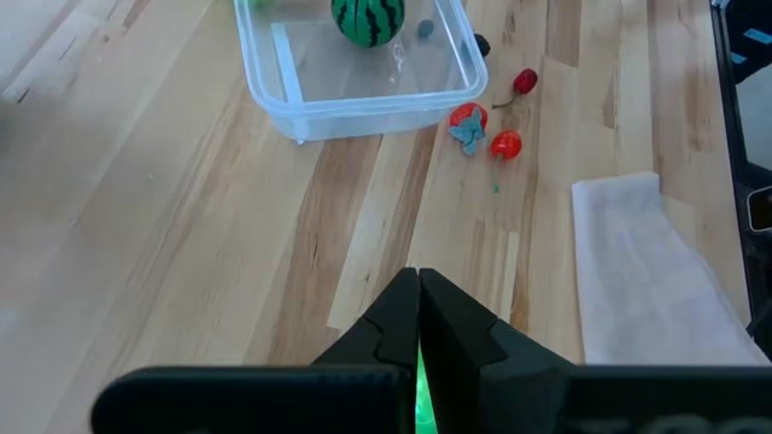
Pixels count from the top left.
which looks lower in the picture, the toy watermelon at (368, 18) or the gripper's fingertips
the gripper's fingertips
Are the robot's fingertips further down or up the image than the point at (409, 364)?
up
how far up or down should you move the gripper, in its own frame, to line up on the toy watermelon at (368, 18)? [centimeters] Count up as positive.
10.1
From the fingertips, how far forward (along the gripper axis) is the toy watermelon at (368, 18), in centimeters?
25.0
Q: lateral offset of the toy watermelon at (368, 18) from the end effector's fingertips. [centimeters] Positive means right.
-2.8
